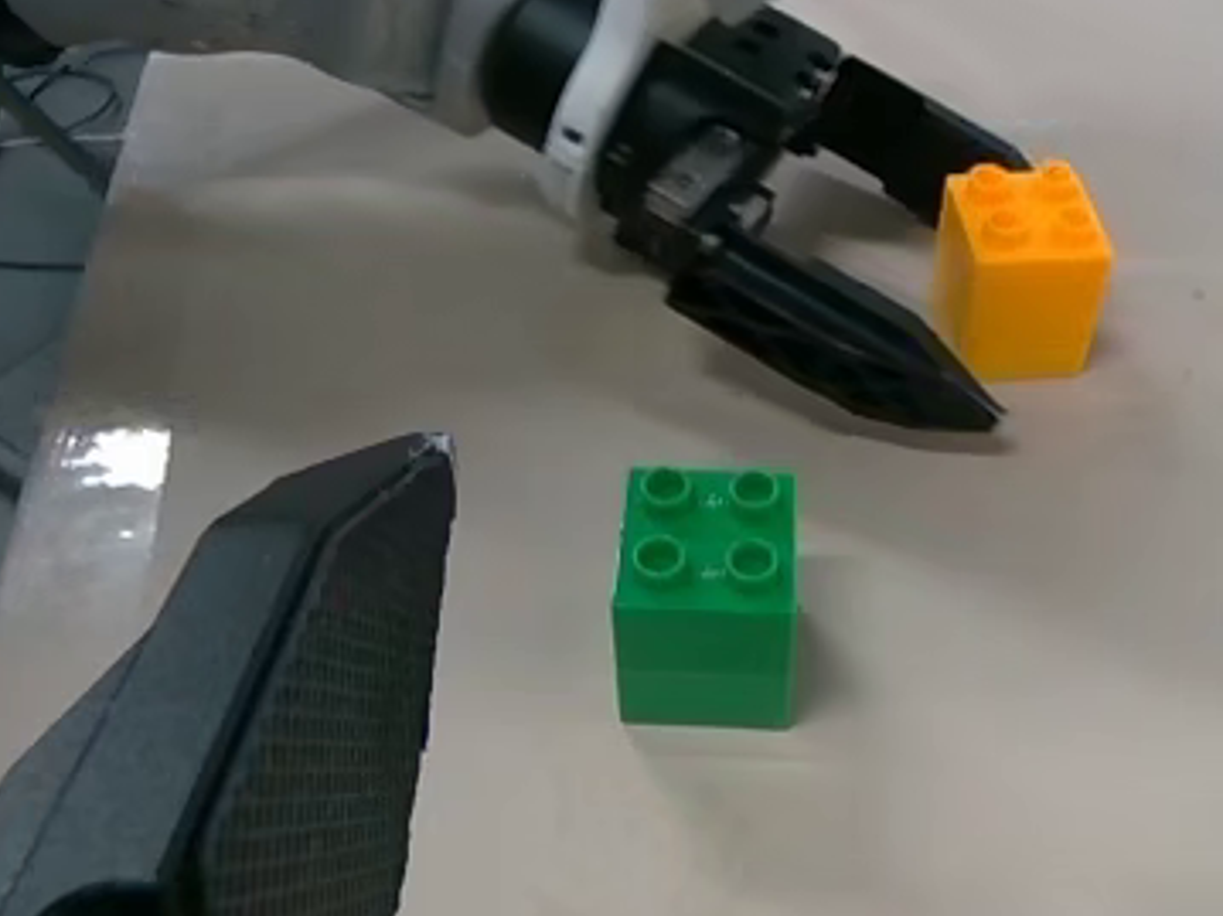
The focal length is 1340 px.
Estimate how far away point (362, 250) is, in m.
0.324
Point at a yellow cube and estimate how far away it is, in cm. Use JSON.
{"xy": [1027, 253], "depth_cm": 27.6}
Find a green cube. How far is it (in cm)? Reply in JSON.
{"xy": [710, 532], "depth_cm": 21.4}
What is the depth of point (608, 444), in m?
0.278
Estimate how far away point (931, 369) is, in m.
0.273
